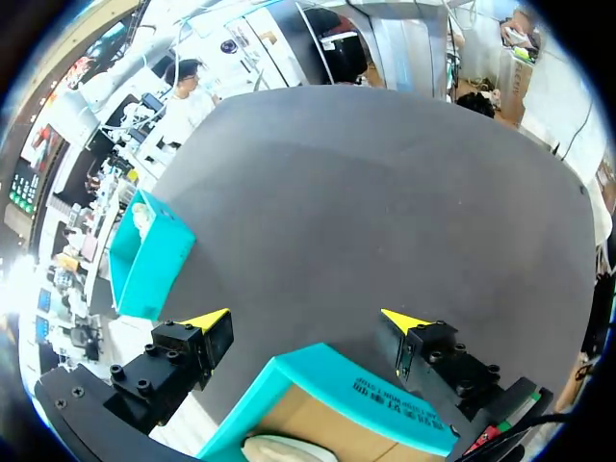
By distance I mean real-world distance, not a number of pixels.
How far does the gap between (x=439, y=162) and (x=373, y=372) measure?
390 mm

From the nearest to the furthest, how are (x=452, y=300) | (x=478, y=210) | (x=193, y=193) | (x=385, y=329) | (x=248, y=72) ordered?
(x=385, y=329), (x=452, y=300), (x=478, y=210), (x=193, y=193), (x=248, y=72)

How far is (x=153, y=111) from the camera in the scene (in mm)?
2208

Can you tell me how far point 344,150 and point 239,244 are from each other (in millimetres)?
308

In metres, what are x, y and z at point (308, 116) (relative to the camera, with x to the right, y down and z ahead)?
(0.007, -0.341, 0.513)

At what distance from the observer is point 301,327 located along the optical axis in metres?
0.308

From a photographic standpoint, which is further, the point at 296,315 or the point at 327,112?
the point at 327,112

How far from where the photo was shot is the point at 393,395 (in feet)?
0.600

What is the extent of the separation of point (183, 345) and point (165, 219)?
0.473 m

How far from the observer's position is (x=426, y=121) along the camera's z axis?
36.2 cm

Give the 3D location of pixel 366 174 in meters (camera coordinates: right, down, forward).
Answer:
(0.117, -0.119, 0.371)

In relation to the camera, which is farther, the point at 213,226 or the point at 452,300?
the point at 213,226

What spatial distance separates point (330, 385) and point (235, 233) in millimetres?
369

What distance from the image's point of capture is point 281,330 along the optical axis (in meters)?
0.318

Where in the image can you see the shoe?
[280, 449]

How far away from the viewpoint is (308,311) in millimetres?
315

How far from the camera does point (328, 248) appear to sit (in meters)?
0.344

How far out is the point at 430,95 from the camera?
2.015 ft
